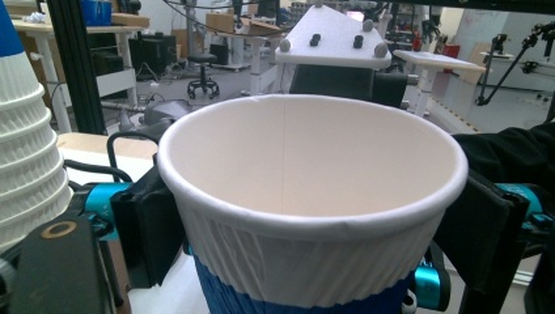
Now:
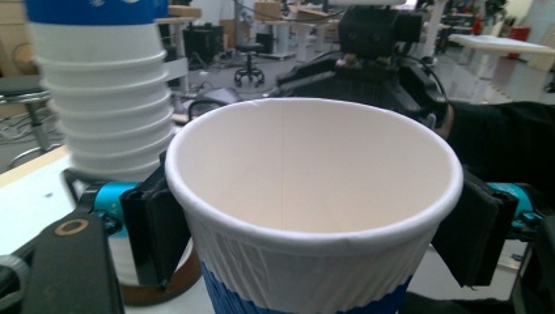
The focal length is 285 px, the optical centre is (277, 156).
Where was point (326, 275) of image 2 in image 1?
on the gripper
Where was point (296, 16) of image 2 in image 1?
[249, 29]
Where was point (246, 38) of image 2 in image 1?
[201, 49]
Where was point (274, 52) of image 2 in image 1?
[229, 64]
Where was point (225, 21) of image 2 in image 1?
[178, 31]
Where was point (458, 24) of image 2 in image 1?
[401, 40]
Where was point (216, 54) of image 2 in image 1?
[168, 64]
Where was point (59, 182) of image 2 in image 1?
out of view
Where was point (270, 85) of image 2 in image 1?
[225, 97]
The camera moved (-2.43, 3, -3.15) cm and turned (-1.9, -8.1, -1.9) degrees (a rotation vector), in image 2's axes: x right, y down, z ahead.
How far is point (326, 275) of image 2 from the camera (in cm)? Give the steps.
In image 1: it moves with the camera, so can't triangulate
Depth ≈ 5.7 cm
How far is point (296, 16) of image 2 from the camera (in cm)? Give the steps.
In image 1: (249, 29)
Lens distortion: small
With the camera's turn undone = (249, 29) rotated by (1.9, 8.1, 1.9) degrees = (294, 18)
Parallax in x = 294 - 296 = -2 px, too small to triangulate
Depth ≈ 233.3 cm
